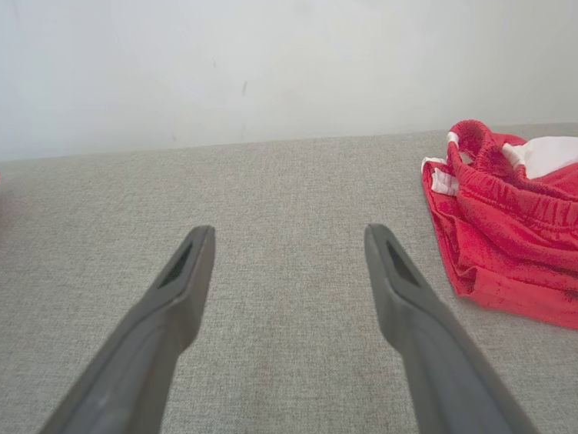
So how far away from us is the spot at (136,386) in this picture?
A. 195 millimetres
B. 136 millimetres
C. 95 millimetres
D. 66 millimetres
D. 66 millimetres

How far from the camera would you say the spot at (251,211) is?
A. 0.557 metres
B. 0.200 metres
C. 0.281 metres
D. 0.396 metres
C. 0.281 metres

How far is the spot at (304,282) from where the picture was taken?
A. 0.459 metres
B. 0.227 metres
B. 0.227 metres

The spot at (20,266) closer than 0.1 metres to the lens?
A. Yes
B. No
B. No

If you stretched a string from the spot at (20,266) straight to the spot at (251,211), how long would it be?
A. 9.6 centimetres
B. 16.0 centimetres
B. 16.0 centimetres

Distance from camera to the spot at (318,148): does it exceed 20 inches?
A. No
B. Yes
A. No

